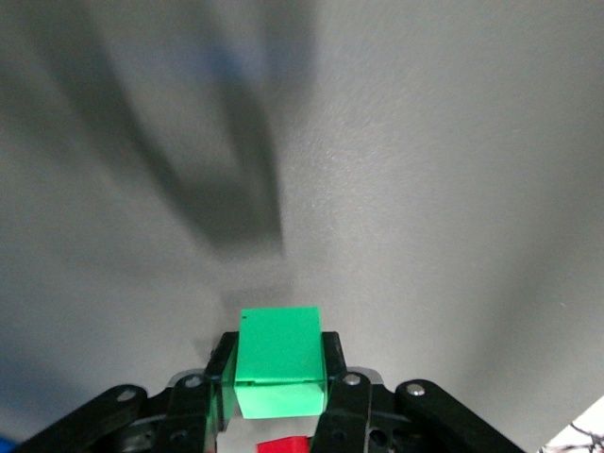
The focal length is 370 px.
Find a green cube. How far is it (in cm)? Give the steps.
Pixel: (279, 375)
Endpoints: (278, 308), (281, 416)
Size in the image = sqrt((281 - 278)**2 + (416 - 308)**2) = 108 px
Real size ~ 4.2 cm
Distance from the camera = focal length * real size / size in the image = 370 * 4.2 / 108 = 14.4 cm
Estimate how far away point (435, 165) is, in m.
0.170
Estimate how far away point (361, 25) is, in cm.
12.5
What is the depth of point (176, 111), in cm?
13.8
